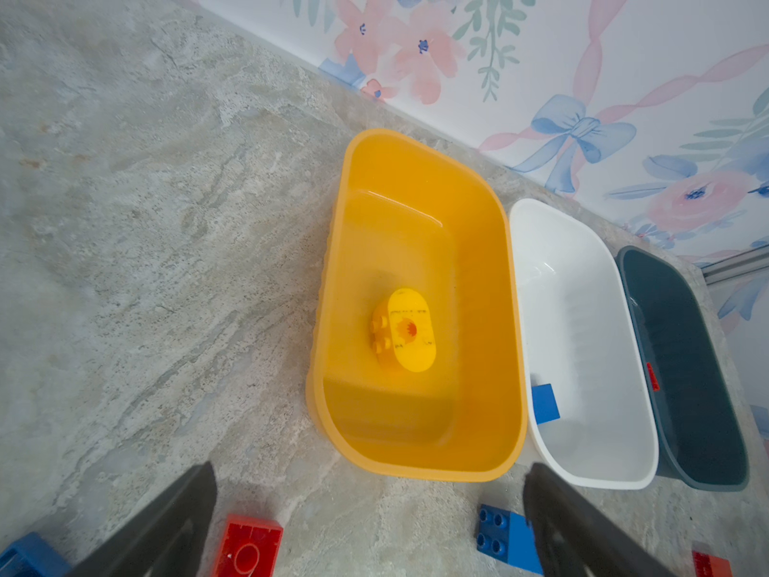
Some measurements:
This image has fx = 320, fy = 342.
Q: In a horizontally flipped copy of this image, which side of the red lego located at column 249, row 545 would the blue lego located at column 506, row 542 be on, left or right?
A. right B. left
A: B.
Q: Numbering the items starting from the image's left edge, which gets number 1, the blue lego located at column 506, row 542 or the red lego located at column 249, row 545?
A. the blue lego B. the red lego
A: B.
